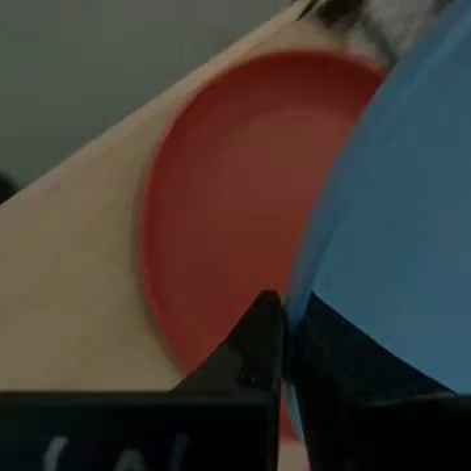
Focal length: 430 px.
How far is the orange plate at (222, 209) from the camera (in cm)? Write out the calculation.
Actual span ≈ 16.8 cm
Opposite edges: (166, 342), (299, 50)
Span in the image = sqrt((299 - 166)^2 + (342 - 50)^2) = 321 px
Depth = focal length * actual span / span in the image = 430 * 16.8 / 321 = 22.5 cm
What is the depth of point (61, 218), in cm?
20.1
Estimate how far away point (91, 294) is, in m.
0.201
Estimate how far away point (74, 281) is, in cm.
19.9
